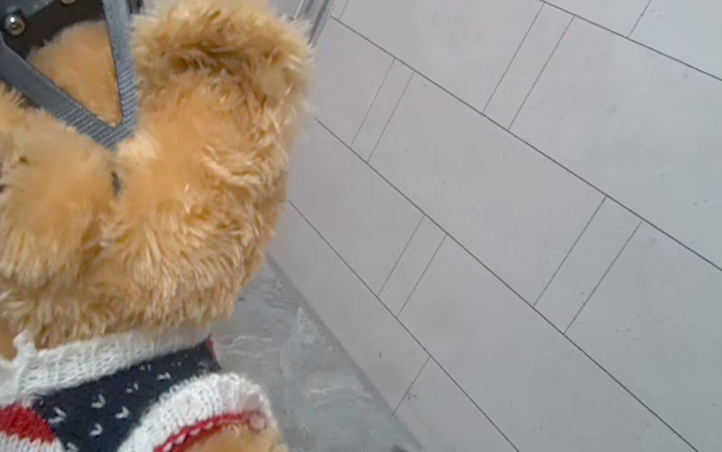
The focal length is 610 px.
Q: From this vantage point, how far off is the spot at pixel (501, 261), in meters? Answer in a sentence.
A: Looking through the camera, the spot at pixel (501, 261) is about 0.717 meters away.
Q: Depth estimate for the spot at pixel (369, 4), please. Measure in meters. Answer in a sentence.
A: Looking through the camera, the spot at pixel (369, 4) is about 0.843 meters away.
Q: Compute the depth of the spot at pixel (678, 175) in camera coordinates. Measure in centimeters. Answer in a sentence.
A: The spot at pixel (678, 175) appears at a camera distance of 61.2 centimeters.
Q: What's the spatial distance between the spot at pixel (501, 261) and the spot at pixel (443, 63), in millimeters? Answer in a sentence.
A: The distance of the spot at pixel (501, 261) from the spot at pixel (443, 63) is about 233 millimeters.
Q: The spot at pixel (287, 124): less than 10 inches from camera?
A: Yes.
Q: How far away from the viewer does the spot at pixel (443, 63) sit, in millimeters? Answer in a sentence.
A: The camera sees the spot at pixel (443, 63) at a depth of 766 millimeters.
